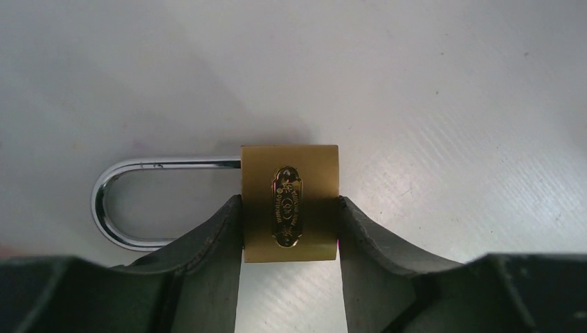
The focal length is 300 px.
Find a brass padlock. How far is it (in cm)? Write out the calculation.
Position in the image: (311, 173)
Edges: (289, 145), (291, 261)
Span in pixels = sqrt((291 - 289)**2 + (261 - 145)**2) = 116 px
Physical span ~ 5.3 cm
Distance = focal length * physical span / span in pixels = 300 * 5.3 / 116 = 13.7 cm
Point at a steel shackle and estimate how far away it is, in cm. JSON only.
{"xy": [98, 201], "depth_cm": 13.9}
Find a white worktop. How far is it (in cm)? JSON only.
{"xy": [450, 83], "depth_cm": 17.1}
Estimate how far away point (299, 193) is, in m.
0.135
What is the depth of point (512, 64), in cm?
17.8
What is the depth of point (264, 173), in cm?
13.3
